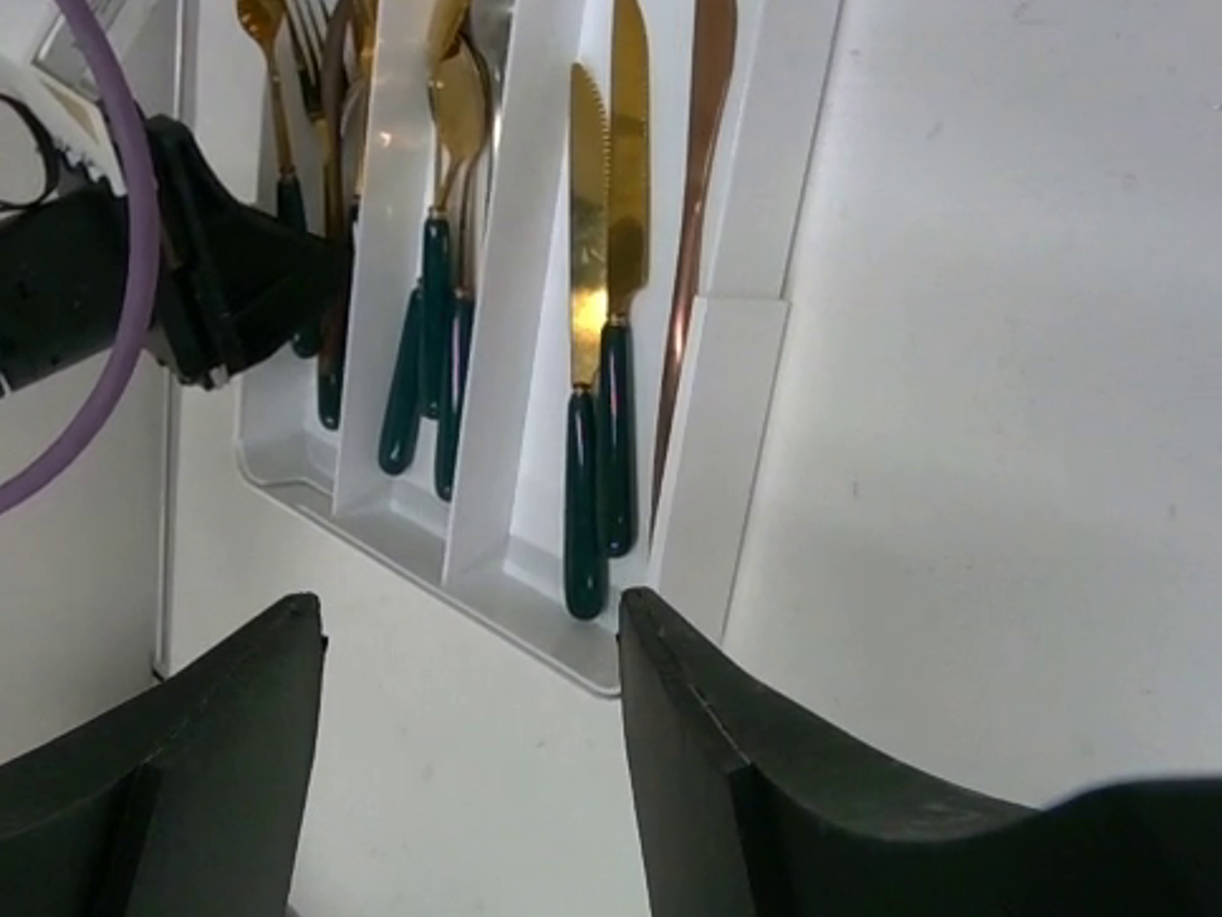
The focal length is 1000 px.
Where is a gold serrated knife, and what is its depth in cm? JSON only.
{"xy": [632, 64], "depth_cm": 33.3}
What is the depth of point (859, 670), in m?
0.299
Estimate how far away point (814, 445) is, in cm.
30.3
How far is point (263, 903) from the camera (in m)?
0.109
